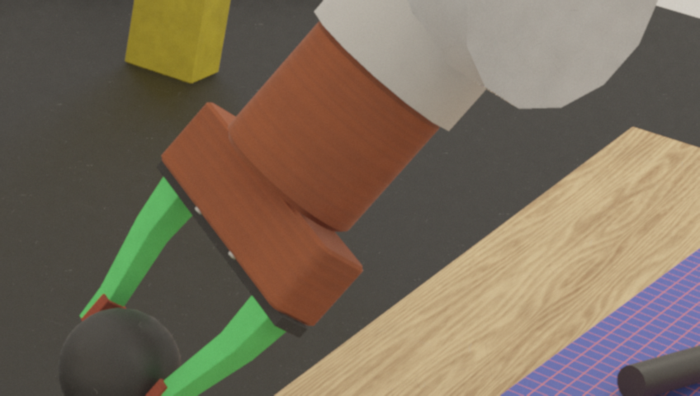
Q1. Relative to the ball seen at [116, 355], how far back does the spot at [547, 176] sit? Give it in feet. Round it.
A1. Around 12 feet deeper.

Q2. Does the spot at [186, 74] lie farther from the camera than the spot at [281, 73]?
A2. yes

Q3. distance from the ball seen at [116, 355] to the spot at [186, 74]? Give it in feet. Round it.
A3. roughly 12 feet

Q4. What is the distance between the spot at [218, 195] and the spot at [547, 176], measured point to point? Give it in feet. Round it.
A4. My estimate is 12 feet.

Q5. Please tell me whether the spot at [452, 133] or the spot at [218, 195] is farther from the camera.
A5. The spot at [452, 133] is further.

Q6. How far into the scene is the spot at [673, 379], counting from the camera? Give it in feet. Round it.
A6. It's about 5 feet away.

Q7. How far are the spot at [452, 133] and the spot at [673, 379] from each other? Give it in feet. Round it.
A7. 11 feet

Q8. How far back from the lens is the spot at [637, 393]? Give it in feet. Round it.
A8. Depth: 5 feet.

